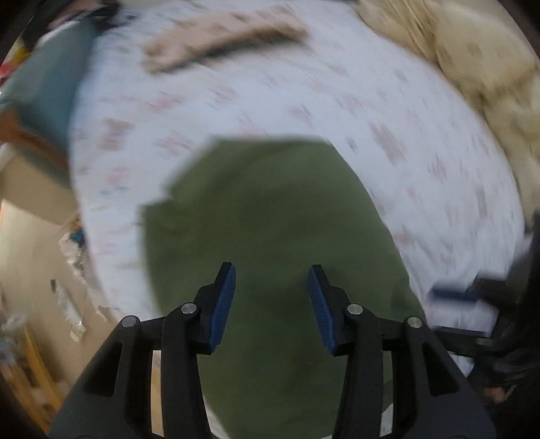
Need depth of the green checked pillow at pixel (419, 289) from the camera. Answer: There isn't a green checked pillow in this view.
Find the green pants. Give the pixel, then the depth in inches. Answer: (263, 209), 7.2 inches
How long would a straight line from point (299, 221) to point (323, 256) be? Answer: about 1.4 inches
